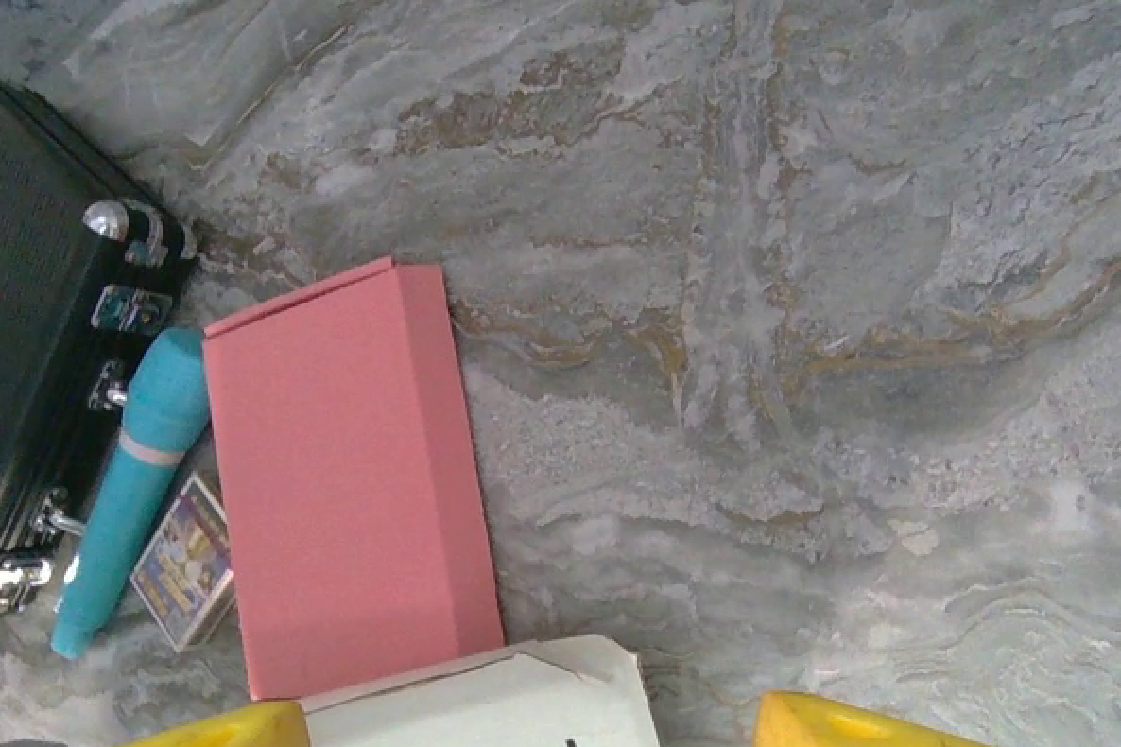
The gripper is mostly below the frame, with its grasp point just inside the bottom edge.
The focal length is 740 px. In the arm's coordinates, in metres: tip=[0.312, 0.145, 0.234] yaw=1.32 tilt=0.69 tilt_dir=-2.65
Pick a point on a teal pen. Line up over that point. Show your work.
Teal pen: at (125, 492)
Where the gripper would land: (805, 564)
Error right in the picture ≈ -0.357 m
Error up in the picture ≈ 0.035 m
Picture right, in the arm's axes = (cos(yaw), sin(yaw)) = (cos(1.32), sin(1.32)) = (0.248, 0.969)
Picture up, in the arm's axes = (-sin(yaw), cos(yaw)) = (-0.969, 0.248)
Move = error right × picture right + error up × picture up = -0.357 × (0.248, 0.969) + 0.035 × (-0.969, 0.248) = (-0.122, -0.337) m
Goal = tip + move = (0.312, 0.145) + (-0.122, -0.337) = (0.190, -0.192) m
Length of the move = √((-0.122)² + (-0.337)²) = 0.358 m
Lined up already (within 0.02 m)? 0.358 ≥ 0.02, so no
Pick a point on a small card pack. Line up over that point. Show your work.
Small card pack: at (182, 558)
Where the gripper would land: (805, 564)
Error right in the picture ≈ -0.329 m
Error up in the picture ≈ -0.004 m
Picture right, in the arm's axes = (cos(yaw), sin(yaw)) = (cos(1.32), sin(1.32)) = (0.248, 0.969)
Picture up, in the arm's axes = (-sin(yaw), cos(yaw)) = (-0.969, 0.248)
Move = error right × picture right + error up × picture up = -0.329 × (0.248, 0.969) + (-0.004) × (-0.969, 0.248) = (-0.078, -0.320) m
Goal = tip + move = (0.312, 0.145) + (-0.078, -0.320) = (0.234, -0.175) m
Length of the move = √((-0.078)² + (-0.320)²) = 0.329 m
Lined up already (within 0.02 m)? 0.329 ≥ 0.02, so no
